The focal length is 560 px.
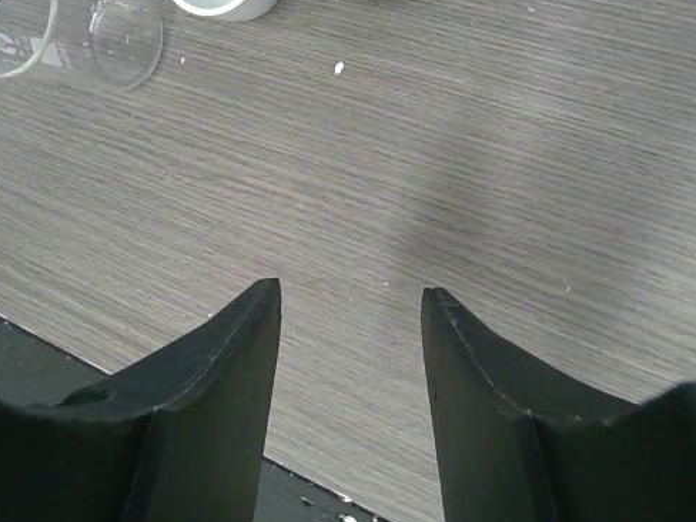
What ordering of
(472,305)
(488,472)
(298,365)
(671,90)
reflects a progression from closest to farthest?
1. (488,472)
2. (671,90)
3. (472,305)
4. (298,365)

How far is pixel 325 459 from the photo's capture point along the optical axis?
27.3 cm

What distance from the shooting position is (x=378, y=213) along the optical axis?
0.245 m

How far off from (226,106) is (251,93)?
15 mm

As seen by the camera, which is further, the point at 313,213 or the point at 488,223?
the point at 313,213

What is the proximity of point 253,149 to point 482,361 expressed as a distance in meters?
0.194

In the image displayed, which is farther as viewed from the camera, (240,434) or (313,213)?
(313,213)

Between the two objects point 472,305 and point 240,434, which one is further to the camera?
point 472,305

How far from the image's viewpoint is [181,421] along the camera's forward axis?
0.070 m

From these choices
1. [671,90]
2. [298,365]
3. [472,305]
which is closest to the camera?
[671,90]

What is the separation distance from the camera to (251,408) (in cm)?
11.4

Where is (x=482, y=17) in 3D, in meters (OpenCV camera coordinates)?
(0.054, -0.097, 0.217)

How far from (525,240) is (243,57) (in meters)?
0.151

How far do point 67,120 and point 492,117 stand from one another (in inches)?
8.64

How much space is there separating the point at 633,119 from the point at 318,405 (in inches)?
7.26

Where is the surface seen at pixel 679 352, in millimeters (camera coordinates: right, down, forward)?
(128, 36, 214)

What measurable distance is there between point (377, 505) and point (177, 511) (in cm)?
21.8

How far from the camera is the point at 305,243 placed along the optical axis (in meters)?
0.259

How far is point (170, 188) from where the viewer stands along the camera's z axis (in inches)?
10.97

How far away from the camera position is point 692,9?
7.60 inches

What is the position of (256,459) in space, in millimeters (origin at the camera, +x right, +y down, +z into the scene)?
(-19, 42, 119)

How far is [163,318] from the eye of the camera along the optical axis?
0.959ft

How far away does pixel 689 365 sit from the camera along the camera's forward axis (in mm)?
213
